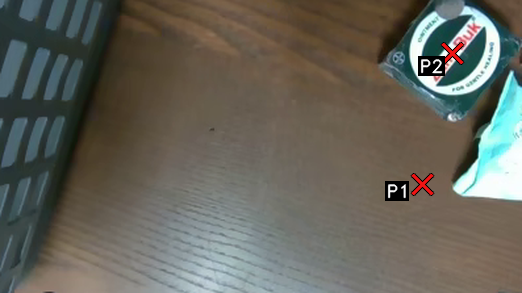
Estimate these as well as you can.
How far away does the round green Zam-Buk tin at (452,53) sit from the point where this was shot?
267 mm.
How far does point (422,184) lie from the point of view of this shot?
295 mm.
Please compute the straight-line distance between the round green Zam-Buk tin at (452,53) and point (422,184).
90 mm.
